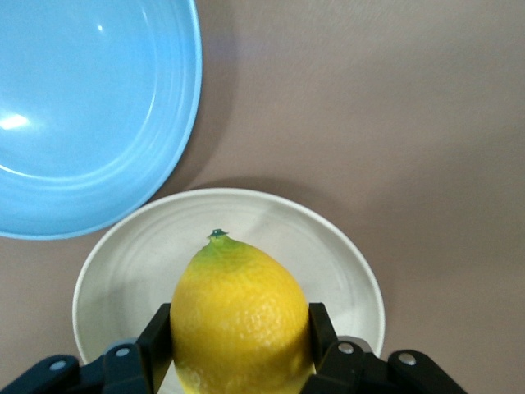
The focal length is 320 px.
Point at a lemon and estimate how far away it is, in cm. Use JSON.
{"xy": [239, 311], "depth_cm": 11.7}
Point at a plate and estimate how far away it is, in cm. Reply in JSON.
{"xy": [101, 75], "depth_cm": 18.1}
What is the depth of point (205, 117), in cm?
18.4
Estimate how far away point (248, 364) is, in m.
0.112
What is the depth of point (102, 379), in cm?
10.1
